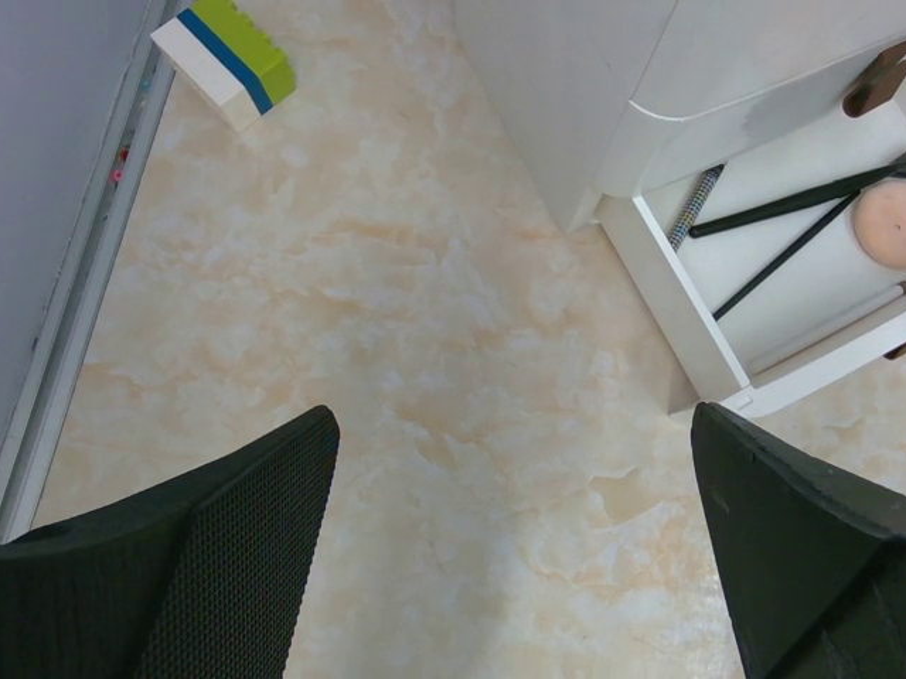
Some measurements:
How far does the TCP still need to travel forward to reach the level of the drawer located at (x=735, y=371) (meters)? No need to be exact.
0.10
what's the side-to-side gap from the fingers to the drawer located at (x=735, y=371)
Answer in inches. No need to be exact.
right 4
